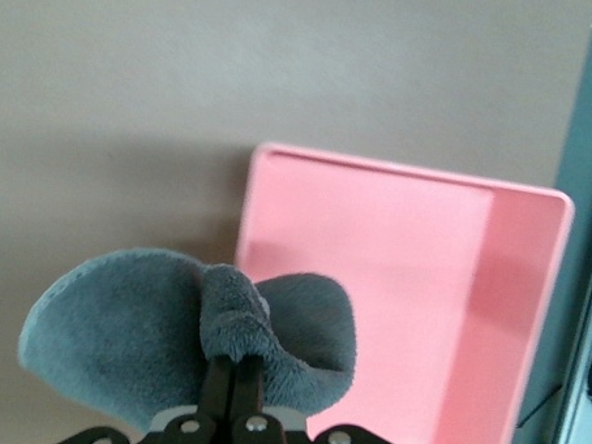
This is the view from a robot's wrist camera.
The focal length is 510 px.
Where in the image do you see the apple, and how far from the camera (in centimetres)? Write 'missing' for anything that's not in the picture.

missing

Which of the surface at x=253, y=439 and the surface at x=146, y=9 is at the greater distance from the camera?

the surface at x=146, y=9

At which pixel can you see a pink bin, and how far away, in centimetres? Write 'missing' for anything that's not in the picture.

x=411, y=275, 49 cm

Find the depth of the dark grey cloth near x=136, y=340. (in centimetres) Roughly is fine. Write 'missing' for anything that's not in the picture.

roughly 17 cm

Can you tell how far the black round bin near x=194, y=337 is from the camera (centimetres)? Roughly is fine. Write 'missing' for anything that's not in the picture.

missing

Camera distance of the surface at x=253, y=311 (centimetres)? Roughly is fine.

roughly 17 cm

